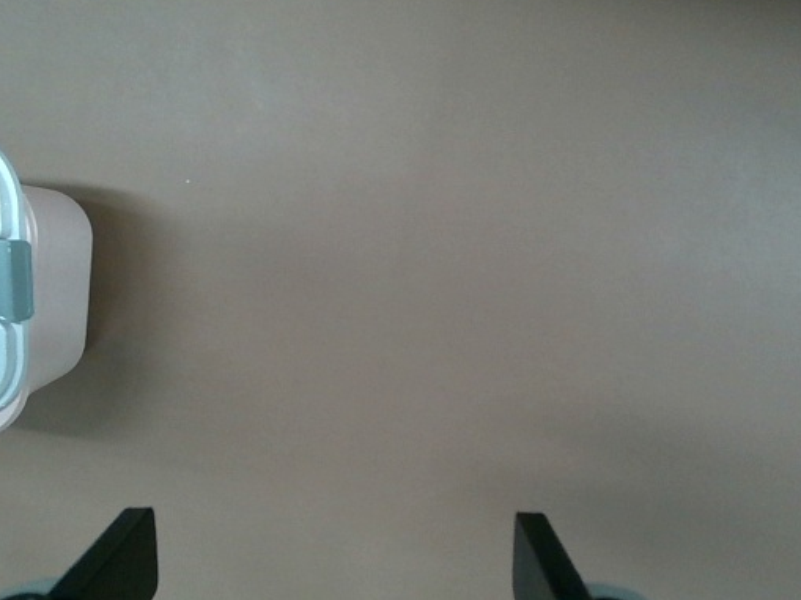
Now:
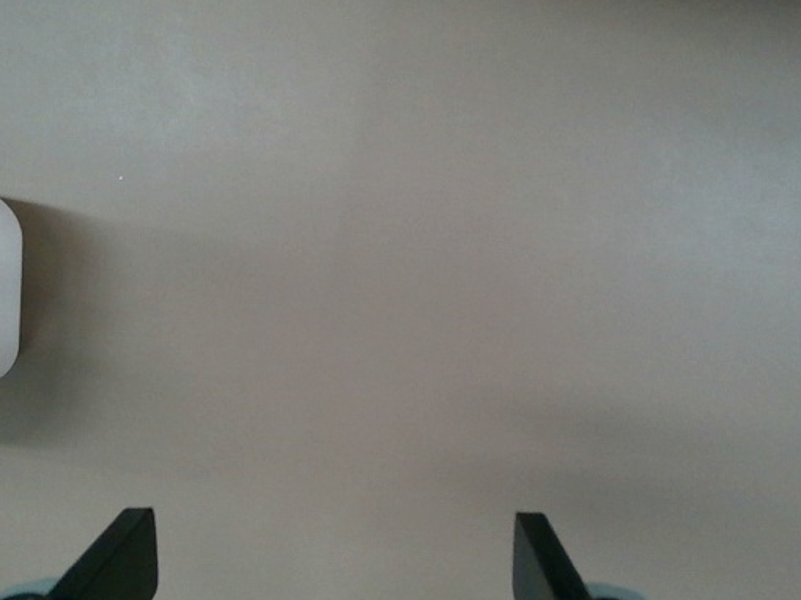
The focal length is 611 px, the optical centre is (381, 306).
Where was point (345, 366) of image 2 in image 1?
[402, 374]
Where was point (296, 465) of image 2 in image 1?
[350, 471]
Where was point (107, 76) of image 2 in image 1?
[179, 82]
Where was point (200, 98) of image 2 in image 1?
[268, 104]
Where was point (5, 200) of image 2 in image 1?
[77, 201]
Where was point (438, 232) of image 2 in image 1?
[501, 242]
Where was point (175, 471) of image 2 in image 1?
[230, 472]
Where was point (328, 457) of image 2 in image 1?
[382, 465]
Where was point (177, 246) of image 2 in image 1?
[240, 250]
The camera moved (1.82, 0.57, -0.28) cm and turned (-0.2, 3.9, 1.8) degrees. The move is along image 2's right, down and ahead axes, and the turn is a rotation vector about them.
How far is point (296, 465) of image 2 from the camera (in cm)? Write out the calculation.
Match in image 1: (350, 471)
Lens distortion: small
Without the rotation = (350, 471) rotated by (0.2, -3.9, -1.8) degrees = (313, 471)
Shift in x = 313 - 296 = 17 px
Pixels from centre = 313 - 381 = -68 px
Depth = (focal length · move right - pixels from centre · move ahead) / shift = (611 · 1.82 - (-68) · (-0.28)) / 17 = (1112.02 - 19.04) / 17 = 1092.98 / 17 = 64.3 cm
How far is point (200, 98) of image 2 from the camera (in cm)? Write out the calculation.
Match in image 1: (268, 104)
Lens distortion: small
Without the rotation = (268, 104) rotated by (0.2, -3.9, -1.8) degrees = (218, 103)
Shift in x = 218 - 200 = 18 px
Pixels from centre = 218 - 381 = -163 px
Depth = (focal length · move right - pixels from centre · move ahead) / shift = (611 · 1.82 - (-163) · (-0.28)) / 18 = (1112.02 - 45.64) / 18 = 1066.38 / 18 = 59.2 cm
